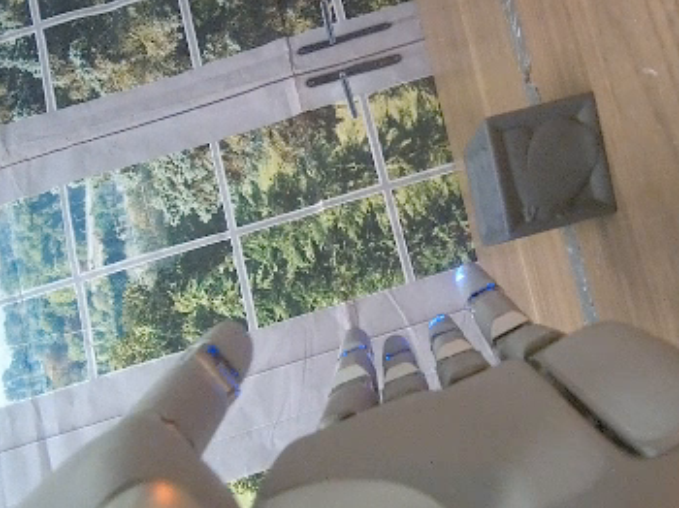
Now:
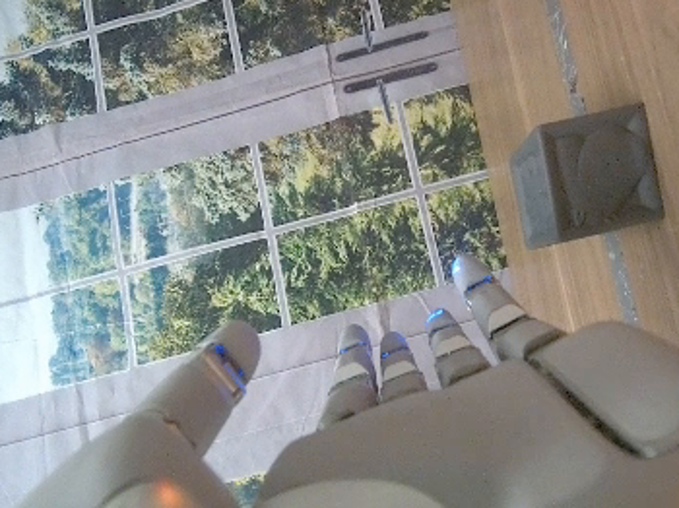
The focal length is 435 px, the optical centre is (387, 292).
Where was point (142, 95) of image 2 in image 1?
[95, 93]
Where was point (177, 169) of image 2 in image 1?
[134, 170]
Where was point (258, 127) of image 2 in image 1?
[219, 124]
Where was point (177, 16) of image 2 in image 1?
[130, 9]
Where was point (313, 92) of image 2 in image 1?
[275, 86]
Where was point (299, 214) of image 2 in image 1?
[263, 213]
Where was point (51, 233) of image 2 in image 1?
[0, 240]
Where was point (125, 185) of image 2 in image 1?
[79, 187]
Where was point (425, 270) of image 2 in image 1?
[394, 266]
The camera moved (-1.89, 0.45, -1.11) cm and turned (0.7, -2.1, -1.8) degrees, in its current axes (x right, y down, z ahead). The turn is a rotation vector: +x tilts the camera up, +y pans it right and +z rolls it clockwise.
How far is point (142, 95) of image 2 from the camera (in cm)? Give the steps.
Match in image 1: (95, 93)
Lens distortion: small, but non-square pixels can throw off triangulation
Depth ≈ 60.8 cm
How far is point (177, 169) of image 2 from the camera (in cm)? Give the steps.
Match in image 1: (134, 170)
Lens distortion: small, but non-square pixels can throw off triangulation
Depth ≈ 58.7 cm
